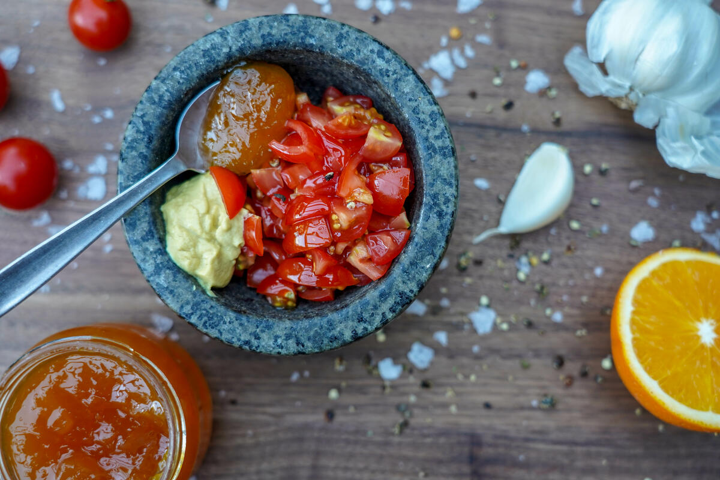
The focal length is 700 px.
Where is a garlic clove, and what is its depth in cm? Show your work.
Position in the image: (536, 193)
Endpoints: (476, 244), (566, 149)
Span in the image = sqrt((566 - 476)^2 + (244 - 149)^2) = 131 px
Actual span: about 5.4 cm
Distance from the camera = focal length * actual span / span in the image = 700 * 5.4 / 131 = 28.9 cm
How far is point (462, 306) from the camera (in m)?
0.293
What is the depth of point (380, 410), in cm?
29.2
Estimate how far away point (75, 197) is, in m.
0.290
